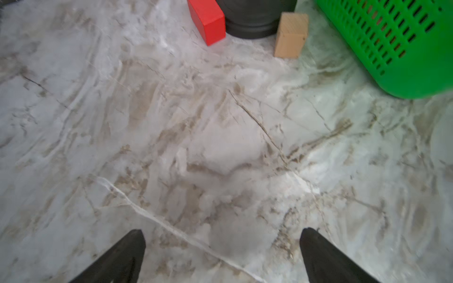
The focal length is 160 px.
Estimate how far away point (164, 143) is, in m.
0.178
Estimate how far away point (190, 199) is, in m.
0.160
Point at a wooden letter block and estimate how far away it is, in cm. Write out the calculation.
Pixel: (293, 26)
Edges: (277, 33), (306, 37)
Size in the image = √((306 − 277)² + (37 − 33)²) = 29 px
Actual size ≈ 3.1 cm
Distance from the camera = focal length × actual size ÷ size in the image = 160 × 3.1 ÷ 29 = 17.1 cm
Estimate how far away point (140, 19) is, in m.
0.232
